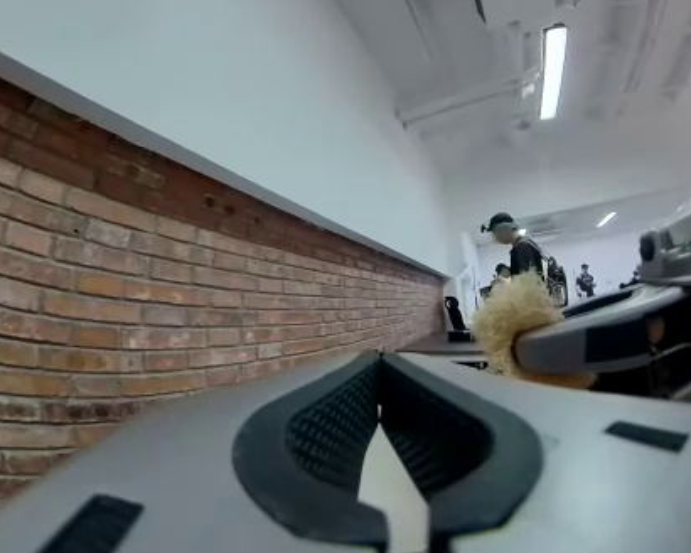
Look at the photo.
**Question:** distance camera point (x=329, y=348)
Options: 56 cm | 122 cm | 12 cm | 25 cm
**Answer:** 122 cm

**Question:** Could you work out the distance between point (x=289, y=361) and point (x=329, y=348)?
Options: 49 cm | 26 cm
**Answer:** 26 cm

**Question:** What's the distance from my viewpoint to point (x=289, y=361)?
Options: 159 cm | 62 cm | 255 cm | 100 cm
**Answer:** 100 cm

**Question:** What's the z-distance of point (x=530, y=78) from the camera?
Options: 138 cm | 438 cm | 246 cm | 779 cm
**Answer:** 138 cm

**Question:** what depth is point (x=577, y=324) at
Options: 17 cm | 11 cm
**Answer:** 11 cm

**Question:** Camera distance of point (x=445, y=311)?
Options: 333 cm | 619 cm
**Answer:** 333 cm

